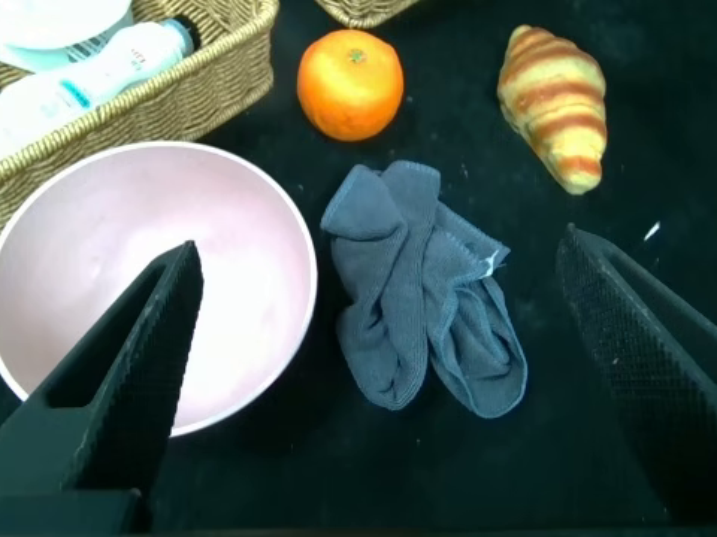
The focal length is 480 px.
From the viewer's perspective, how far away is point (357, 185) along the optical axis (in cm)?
29.2

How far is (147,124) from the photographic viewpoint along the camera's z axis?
0.936 feet

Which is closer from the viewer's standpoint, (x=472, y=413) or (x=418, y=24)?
(x=472, y=413)

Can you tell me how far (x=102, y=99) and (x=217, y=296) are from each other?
0.135 metres

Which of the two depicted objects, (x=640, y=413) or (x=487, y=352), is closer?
(x=640, y=413)

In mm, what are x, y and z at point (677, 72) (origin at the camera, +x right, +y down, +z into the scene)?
(284, -175, 435)

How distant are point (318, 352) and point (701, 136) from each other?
0.369 metres

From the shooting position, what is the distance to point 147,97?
26.5 centimetres

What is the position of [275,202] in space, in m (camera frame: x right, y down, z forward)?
(-0.044, -0.035, 0.252)

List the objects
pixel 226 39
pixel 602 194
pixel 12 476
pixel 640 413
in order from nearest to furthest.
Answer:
pixel 12 476, pixel 640 413, pixel 226 39, pixel 602 194

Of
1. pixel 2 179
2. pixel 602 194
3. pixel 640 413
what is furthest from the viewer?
pixel 602 194

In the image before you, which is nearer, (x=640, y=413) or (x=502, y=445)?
(x=640, y=413)

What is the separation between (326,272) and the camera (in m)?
0.307

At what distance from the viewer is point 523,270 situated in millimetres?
330

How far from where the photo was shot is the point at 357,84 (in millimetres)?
313

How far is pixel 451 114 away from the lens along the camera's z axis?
0.372 m

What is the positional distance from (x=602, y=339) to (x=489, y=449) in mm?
201

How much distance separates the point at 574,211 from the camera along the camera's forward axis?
0.357 metres

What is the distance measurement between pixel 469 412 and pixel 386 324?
8.1 centimetres

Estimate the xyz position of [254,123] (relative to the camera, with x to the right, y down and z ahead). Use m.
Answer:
(-0.074, -0.104, 0.342)

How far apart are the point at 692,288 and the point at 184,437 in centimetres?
35.2

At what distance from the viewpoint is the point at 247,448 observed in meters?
0.261

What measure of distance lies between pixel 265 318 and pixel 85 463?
0.696 ft
